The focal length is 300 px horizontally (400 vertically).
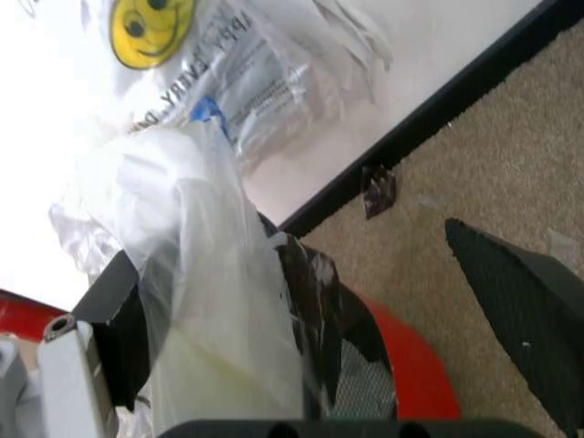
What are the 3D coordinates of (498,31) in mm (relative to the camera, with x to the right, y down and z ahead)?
(265, -179, 368)

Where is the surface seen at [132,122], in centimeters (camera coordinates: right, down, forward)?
(-19.2, -9.1, 36.3)

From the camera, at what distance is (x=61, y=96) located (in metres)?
0.403

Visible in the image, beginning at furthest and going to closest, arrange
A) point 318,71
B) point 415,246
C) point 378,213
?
point 378,213
point 415,246
point 318,71

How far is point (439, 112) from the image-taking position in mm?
431

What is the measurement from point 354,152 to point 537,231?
24.9 centimetres

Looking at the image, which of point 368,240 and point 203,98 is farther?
point 368,240

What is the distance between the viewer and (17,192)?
51.3cm

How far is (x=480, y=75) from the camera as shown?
39.7 cm

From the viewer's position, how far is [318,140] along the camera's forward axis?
462 millimetres

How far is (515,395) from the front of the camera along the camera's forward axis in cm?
29.5

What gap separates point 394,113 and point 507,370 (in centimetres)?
28.1

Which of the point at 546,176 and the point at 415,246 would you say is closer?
the point at 546,176

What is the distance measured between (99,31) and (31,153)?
270 millimetres

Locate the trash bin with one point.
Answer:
(401, 383)

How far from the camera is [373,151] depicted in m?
0.474

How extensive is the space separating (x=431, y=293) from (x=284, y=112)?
0.258 meters

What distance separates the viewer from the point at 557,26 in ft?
1.184
